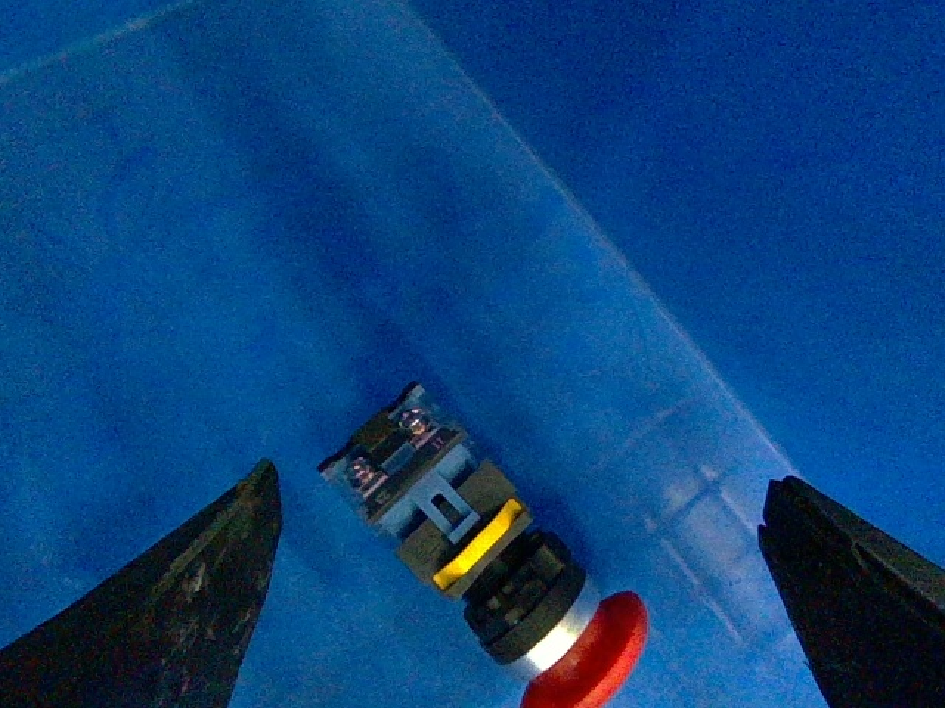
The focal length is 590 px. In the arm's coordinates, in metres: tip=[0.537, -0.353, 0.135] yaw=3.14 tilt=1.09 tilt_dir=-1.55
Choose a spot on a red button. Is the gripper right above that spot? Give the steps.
Red button: pixel (488, 567)
Spot straight below the gripper: (513, 563)
Offset right in the picture: about -0.006 m
Offset up in the picture: about -0.001 m
Picture right, in the arm's axes = (cos(yaw), sin(yaw)) = (cos(3.14), sin(3.14)) = (-1.000, 0.002)
Picture up, in the arm's axes = (-sin(yaw), cos(yaw)) = (-0.002, -1.000)
Move = offset right * picture right + offset up * picture up = -0.006 * (-1.000, 0.002) + (-0.001) * (-0.002, -1.000) = (0.006, 0.001) m
New position = tip + move = (0.537, -0.353) + (0.006, 0.001) = (0.543, -0.352) m
Length of the move = sqrt(0.006^2 + 0.001^2) = 0.006 m
Lined up (within 0.02 m)? 0.006 < 0.02, so yes
